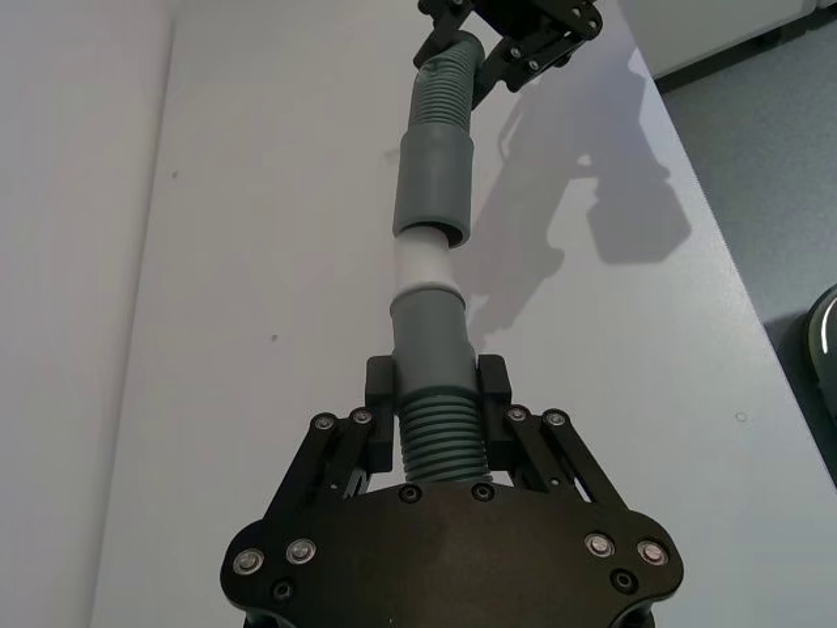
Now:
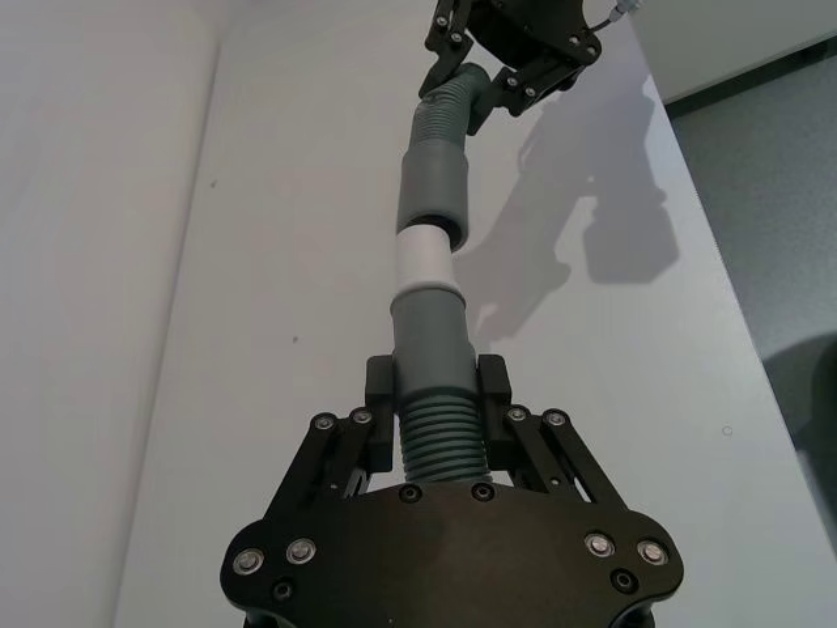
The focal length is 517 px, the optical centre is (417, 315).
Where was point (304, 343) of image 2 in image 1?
[281, 342]
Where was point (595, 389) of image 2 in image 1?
[598, 380]
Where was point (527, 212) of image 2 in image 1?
[517, 196]
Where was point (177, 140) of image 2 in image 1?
[132, 127]
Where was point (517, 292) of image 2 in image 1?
[510, 281]
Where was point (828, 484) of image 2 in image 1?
hidden
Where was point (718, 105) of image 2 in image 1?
[684, 91]
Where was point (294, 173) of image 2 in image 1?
[263, 160]
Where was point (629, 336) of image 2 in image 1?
[631, 324]
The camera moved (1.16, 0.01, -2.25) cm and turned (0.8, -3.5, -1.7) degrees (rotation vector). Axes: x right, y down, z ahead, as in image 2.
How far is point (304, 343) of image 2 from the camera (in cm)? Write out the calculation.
In image 1: (281, 342)
Lens distortion: small
Without the rotation = (281, 342) rotated by (-0.8, 3.5, 1.7) degrees = (313, 345)
Shift in x = 313 - 304 = 9 px, too small to triangulate
Depth ≈ 38.1 cm
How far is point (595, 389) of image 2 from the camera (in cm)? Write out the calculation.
In image 1: (598, 380)
Lens distortion: small
Without the rotation = (598, 380) rotated by (-0.8, 3.5, 1.7) degrees = (632, 395)
Shift in x = 632 - 595 = 37 px
Pixels from centre = 632 - 417 = 215 px
Depth = (focal length * move right - pixels from centre * move ahead) / shift = (517 * 1.16 - 215 * (-2.25)) / 37 = (599.72 - (-483.75)) / 37 = 1083.47 / 37 = 29.3 cm
